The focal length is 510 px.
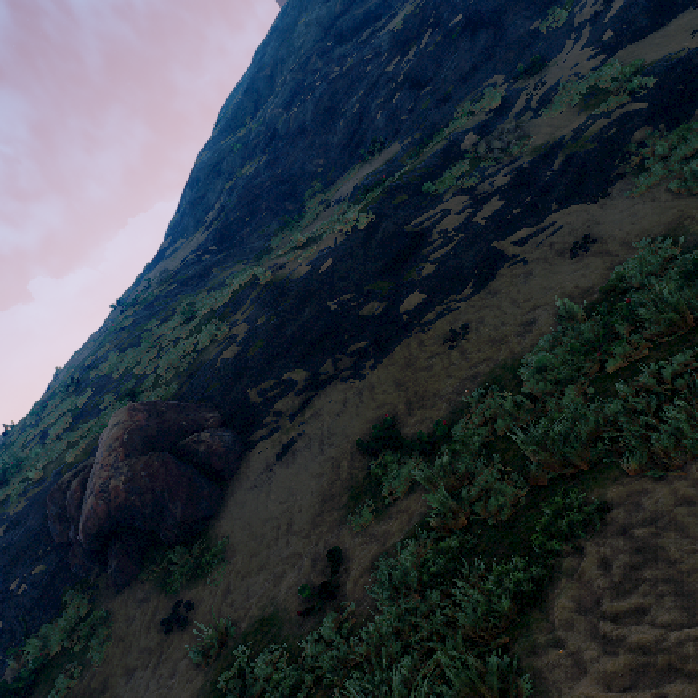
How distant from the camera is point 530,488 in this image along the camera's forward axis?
5.07m

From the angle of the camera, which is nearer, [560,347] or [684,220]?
[560,347]

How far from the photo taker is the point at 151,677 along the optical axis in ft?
24.6

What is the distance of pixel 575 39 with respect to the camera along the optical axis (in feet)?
51.5

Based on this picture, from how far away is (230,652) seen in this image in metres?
6.57

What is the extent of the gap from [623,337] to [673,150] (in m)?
5.74

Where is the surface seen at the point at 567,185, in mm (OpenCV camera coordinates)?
(4708, -3572, 11347)

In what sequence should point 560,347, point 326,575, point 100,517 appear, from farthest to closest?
point 100,517
point 560,347
point 326,575

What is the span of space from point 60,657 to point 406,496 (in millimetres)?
8223

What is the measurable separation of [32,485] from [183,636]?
34.1 feet

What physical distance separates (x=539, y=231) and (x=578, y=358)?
5.41 metres

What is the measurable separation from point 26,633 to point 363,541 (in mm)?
9086

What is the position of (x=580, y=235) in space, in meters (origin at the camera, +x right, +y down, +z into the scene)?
(4.36, -2.18, 9.95)

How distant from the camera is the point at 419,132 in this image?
19011 millimetres

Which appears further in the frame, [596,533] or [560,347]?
[560,347]

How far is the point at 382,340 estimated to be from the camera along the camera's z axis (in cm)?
1141

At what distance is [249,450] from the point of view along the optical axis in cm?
1124

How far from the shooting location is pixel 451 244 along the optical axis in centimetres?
1231

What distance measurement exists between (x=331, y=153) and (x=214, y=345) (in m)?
13.9

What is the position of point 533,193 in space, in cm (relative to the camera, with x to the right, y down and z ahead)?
(417, -356, 1186)

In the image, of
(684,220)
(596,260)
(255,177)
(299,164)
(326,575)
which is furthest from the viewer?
(255,177)

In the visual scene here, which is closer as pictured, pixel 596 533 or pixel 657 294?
pixel 596 533

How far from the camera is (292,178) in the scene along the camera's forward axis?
85.4 ft
